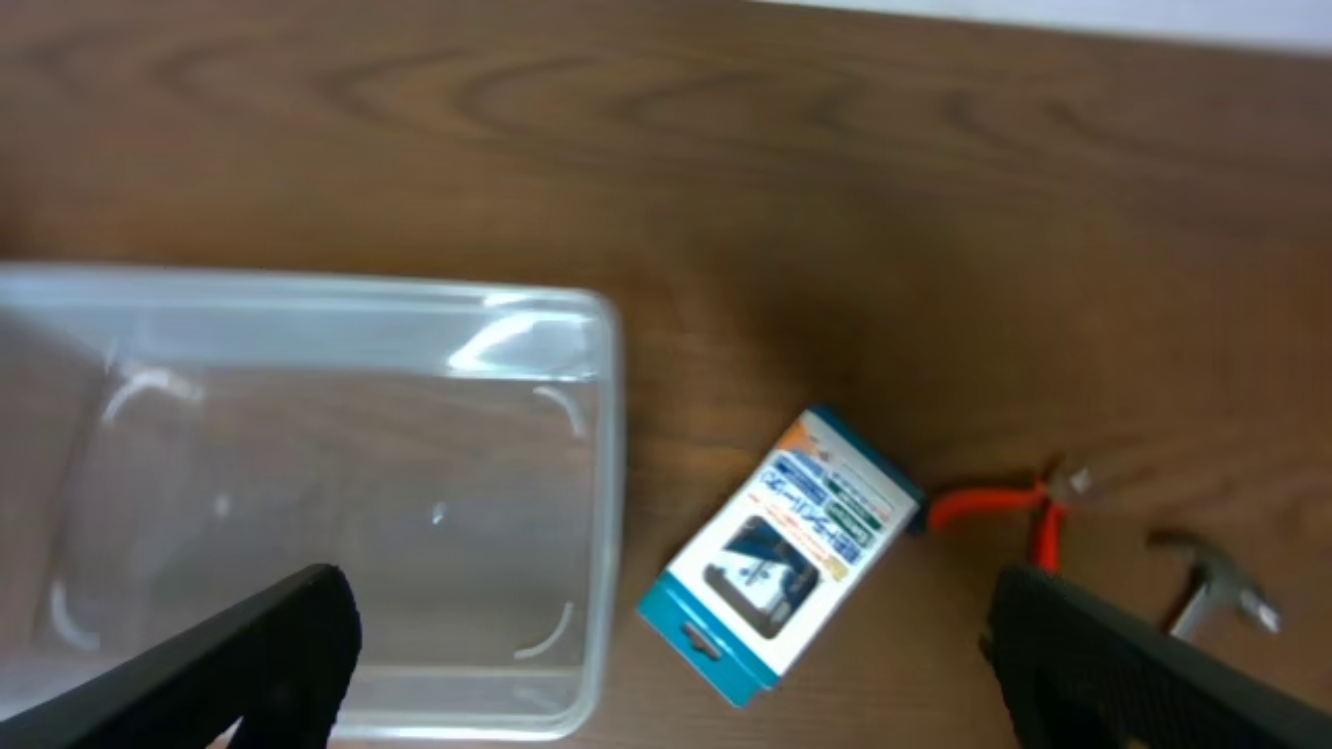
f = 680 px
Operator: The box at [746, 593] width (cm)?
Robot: Something like 7.5 cm.
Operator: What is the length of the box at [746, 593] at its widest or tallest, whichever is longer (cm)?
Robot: About 14.7 cm.
